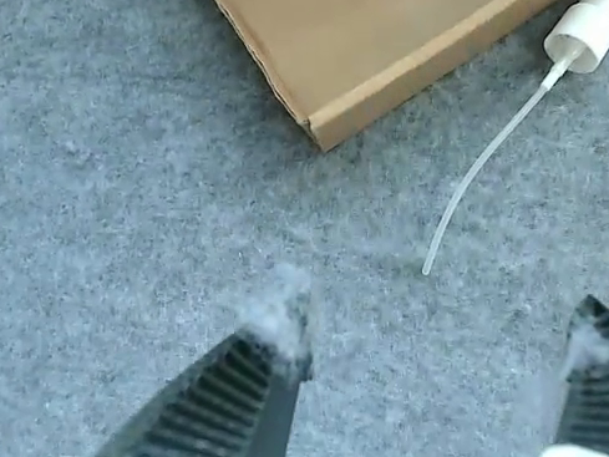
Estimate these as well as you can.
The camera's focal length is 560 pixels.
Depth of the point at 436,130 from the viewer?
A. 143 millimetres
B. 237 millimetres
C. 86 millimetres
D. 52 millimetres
B
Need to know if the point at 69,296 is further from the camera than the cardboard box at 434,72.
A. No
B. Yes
B
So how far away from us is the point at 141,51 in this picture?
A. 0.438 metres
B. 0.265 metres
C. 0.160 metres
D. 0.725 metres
B
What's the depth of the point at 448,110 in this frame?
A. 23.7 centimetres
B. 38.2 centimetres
A
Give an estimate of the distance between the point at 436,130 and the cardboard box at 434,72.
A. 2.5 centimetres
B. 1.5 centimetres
A
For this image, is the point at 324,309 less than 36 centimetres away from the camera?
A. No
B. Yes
B
